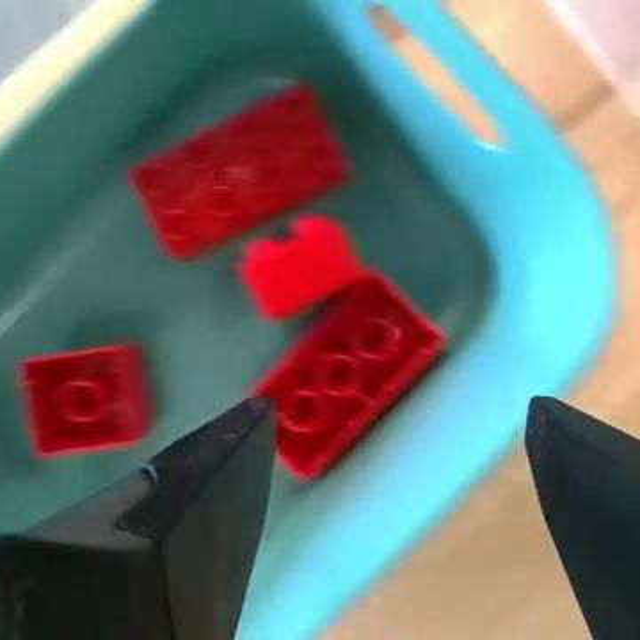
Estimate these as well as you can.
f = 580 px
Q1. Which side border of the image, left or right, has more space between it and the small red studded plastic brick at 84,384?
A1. right

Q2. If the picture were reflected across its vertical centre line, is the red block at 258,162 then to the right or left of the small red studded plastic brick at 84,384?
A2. left

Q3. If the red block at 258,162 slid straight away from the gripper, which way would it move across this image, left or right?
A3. left

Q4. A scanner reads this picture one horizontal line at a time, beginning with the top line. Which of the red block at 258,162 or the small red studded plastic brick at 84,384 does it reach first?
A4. the red block

